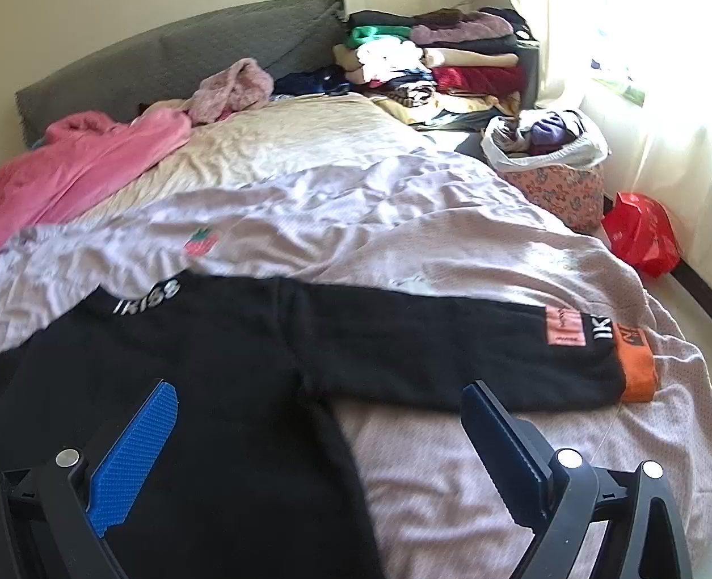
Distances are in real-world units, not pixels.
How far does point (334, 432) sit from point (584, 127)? 155.1 centimeters
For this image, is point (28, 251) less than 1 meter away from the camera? yes
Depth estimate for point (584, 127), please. 112.6 centimeters
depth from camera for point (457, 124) 147.4 centimeters
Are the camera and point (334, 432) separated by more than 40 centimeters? no
